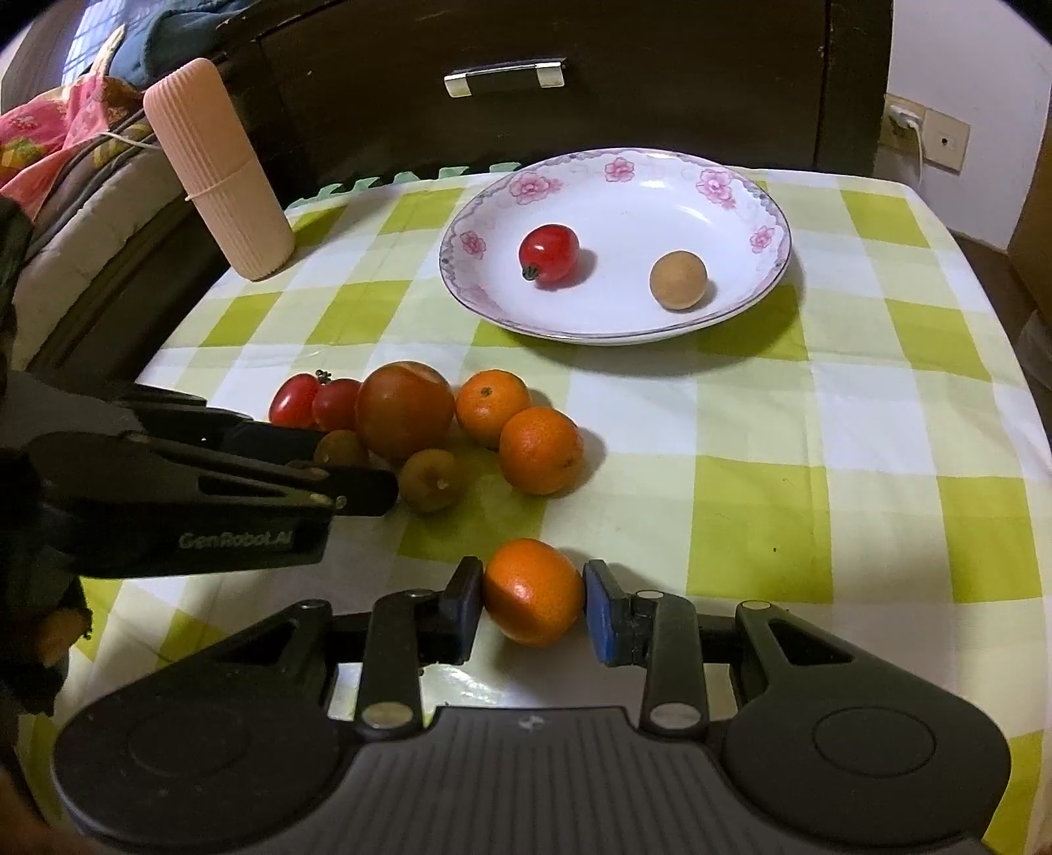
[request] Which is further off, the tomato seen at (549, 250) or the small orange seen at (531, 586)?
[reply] Probably the tomato.
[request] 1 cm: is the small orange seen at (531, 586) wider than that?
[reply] yep
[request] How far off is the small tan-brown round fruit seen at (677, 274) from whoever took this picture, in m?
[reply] Roughly 0.208 m.
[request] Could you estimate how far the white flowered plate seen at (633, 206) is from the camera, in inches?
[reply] 10.8 in.
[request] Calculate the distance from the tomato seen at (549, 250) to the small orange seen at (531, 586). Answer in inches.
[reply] Straight line: 6.8 in.
